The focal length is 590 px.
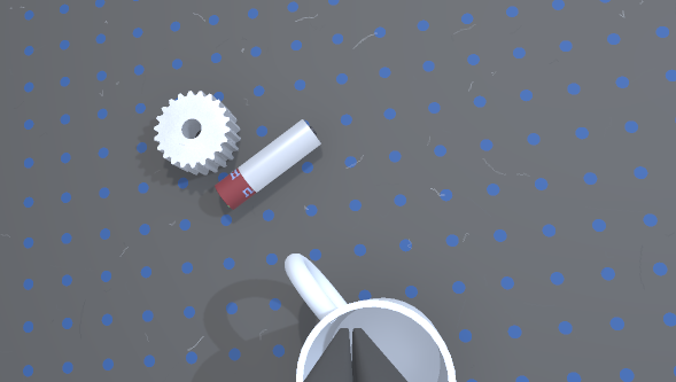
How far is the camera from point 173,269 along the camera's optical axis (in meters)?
0.35

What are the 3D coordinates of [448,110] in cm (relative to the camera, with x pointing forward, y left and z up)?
(34.8, -6.4, 4.7)

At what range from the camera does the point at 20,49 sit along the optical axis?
1.282 ft

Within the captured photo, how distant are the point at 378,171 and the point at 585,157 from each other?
0.12 meters

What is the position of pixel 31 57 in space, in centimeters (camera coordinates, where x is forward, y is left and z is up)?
(38.9, 20.6, 9.0)

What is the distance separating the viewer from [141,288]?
0.35m

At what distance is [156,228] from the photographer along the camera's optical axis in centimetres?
35.8

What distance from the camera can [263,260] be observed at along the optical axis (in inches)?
13.65

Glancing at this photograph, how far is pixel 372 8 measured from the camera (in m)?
0.36

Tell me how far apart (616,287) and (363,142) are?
15.7 centimetres

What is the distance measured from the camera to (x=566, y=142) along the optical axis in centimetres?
33.7

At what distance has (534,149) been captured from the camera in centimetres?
33.8

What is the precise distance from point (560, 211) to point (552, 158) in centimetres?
3.0

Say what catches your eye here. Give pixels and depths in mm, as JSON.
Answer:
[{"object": "gear", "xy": [187, 126], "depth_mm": 350}, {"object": "mug", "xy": [383, 330], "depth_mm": 328}, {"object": "battery", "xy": [267, 164], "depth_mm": 337}]
